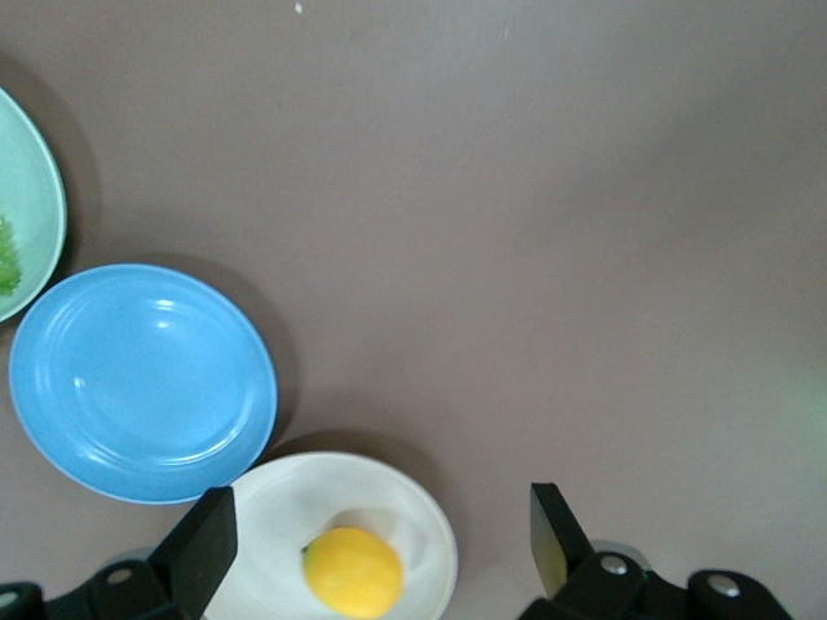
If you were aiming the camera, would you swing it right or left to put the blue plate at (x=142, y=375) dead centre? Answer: left
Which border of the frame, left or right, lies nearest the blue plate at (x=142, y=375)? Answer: left
